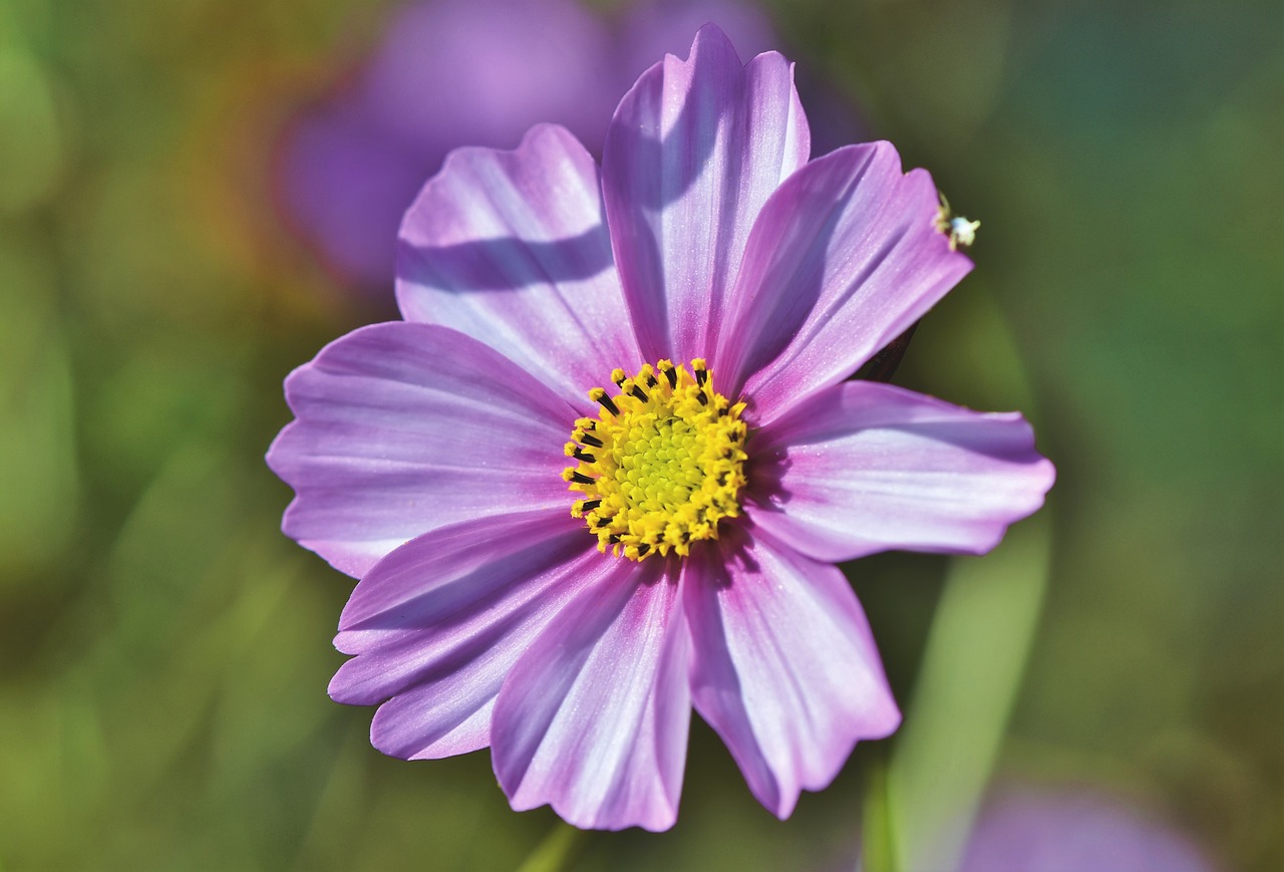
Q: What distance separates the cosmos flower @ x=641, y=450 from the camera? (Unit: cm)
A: 11.5 centimetres
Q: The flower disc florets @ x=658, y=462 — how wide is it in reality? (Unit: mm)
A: 15 millimetres
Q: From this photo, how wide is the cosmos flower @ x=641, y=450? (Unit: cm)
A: 6.1 centimetres
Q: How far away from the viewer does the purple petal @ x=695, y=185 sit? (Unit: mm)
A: 110 millimetres
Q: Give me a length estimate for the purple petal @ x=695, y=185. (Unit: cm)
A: 2.6 centimetres
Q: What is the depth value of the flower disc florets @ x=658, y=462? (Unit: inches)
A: 4.5 inches
